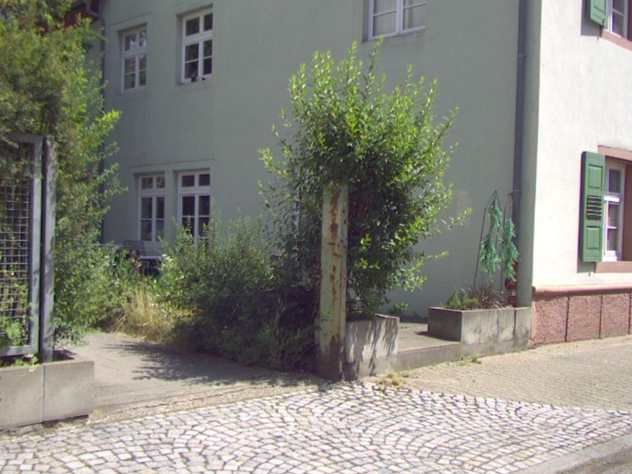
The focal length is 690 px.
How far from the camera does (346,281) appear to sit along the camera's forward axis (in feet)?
23.0

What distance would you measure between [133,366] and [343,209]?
286cm

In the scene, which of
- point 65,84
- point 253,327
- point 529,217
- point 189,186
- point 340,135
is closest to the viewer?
point 65,84

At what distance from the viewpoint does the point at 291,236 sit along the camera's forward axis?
24.5ft

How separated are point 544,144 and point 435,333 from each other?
10.0ft

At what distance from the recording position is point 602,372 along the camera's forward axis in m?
8.03

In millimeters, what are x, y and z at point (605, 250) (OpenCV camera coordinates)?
(4376, 200, 10933)

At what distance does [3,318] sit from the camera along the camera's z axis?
15.8 feet

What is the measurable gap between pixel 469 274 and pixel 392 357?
3279 mm

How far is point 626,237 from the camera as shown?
1205 cm

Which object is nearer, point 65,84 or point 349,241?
point 65,84

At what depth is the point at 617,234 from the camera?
12006 millimetres

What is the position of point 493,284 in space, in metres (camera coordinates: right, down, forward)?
(2.47, 0.65, 9.99)

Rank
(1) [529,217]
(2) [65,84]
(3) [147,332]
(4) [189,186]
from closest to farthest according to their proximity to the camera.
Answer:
(2) [65,84], (3) [147,332], (1) [529,217], (4) [189,186]

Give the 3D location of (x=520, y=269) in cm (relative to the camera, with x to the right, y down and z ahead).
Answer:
(277, 43, 974)

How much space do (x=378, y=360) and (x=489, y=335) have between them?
2175 millimetres

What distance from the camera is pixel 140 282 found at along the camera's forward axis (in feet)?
35.9

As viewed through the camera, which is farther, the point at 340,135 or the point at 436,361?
the point at 436,361

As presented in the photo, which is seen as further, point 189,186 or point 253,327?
point 189,186

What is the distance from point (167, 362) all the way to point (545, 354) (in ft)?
15.9

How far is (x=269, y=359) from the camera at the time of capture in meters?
7.45

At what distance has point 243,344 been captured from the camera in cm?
760

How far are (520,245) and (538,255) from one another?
10.6 inches
